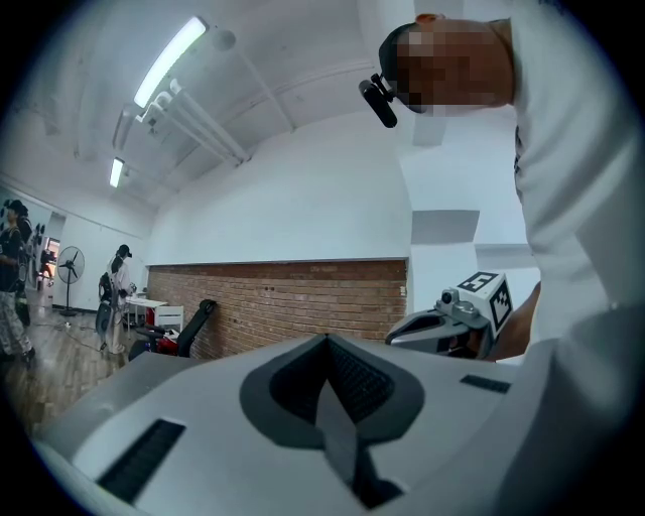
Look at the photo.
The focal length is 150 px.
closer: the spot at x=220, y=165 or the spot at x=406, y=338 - the spot at x=406, y=338
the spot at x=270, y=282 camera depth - 1.35 meters
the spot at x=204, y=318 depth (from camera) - 1.23 meters
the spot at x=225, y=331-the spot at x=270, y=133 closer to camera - the spot at x=225, y=331
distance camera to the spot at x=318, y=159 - 1.31 meters
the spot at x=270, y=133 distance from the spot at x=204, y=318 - 2.37 meters
